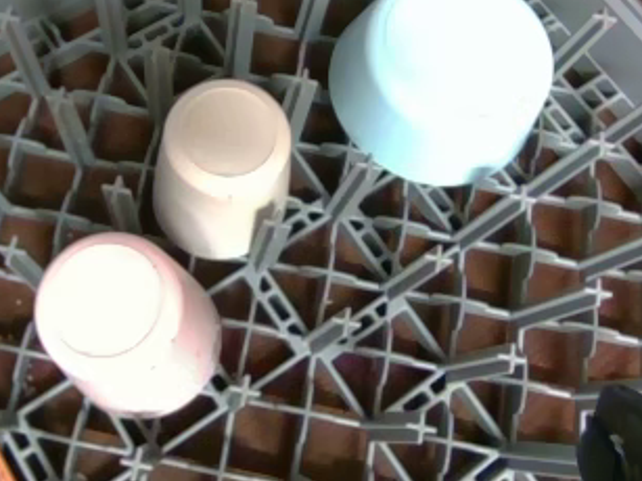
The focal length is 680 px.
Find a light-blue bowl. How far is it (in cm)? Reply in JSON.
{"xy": [442, 55], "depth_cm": 33.6}
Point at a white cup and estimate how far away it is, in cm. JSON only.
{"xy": [126, 312], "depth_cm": 25.2}
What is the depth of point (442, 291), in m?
0.39
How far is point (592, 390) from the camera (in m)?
0.37
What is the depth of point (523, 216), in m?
0.39
